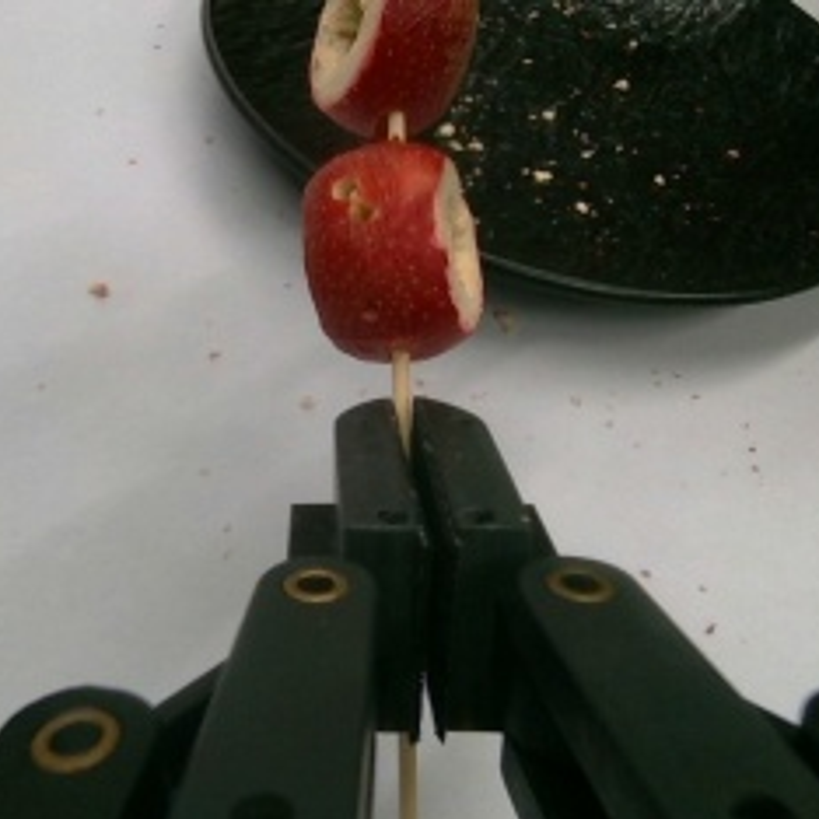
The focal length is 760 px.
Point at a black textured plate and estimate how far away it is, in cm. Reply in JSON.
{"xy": [666, 131], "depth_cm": 23.0}
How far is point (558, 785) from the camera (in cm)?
6.6
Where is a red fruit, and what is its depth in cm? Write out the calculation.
Location: (390, 222)
Edge pixels: (375, 146), (404, 350)
Apparent size = sqrt((404 - 375)^2 + (350 - 146)^2) = 206 px
Actual size: about 2.3 cm
Depth = focal length * actual size / apparent size = 760 * 2.3 / 206 = 8.5 cm
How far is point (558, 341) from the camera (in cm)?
18.6
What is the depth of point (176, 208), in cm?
19.6
